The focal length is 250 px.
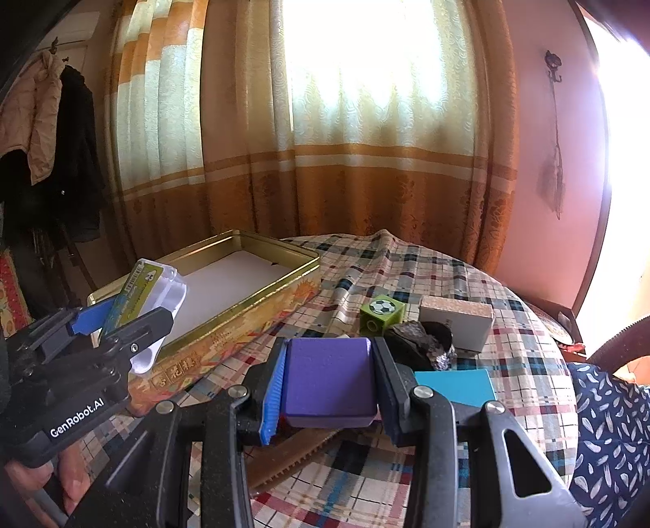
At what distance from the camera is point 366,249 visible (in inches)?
17.14

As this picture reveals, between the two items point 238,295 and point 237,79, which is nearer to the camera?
point 238,295

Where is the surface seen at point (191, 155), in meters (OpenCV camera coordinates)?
(-0.527, -0.483, 0.775)

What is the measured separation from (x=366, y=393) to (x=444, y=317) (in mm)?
160

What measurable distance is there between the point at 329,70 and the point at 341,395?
2.547ft

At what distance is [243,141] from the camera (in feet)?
2.251

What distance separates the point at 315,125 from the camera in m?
0.622

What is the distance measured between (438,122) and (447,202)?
24.3 centimetres

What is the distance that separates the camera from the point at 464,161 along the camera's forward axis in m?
0.516

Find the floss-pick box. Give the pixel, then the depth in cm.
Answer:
[163,284], 13.6 cm

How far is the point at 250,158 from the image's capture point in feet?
2.380

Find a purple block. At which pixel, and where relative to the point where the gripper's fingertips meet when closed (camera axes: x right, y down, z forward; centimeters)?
[329,386], offset (0.0, 0.7, -3.5)

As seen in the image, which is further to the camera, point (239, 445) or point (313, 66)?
point (313, 66)

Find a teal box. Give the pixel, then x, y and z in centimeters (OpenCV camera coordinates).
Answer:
(459, 386), at (9.6, 7.8, 15.2)

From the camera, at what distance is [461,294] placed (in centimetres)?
29.7

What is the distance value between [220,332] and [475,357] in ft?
0.807

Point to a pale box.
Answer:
[455,325]

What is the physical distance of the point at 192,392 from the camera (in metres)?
0.188

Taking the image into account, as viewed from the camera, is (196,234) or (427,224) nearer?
(427,224)

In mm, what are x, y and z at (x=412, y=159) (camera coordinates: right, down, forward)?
(216, -308, 563)

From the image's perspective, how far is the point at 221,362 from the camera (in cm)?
22.1
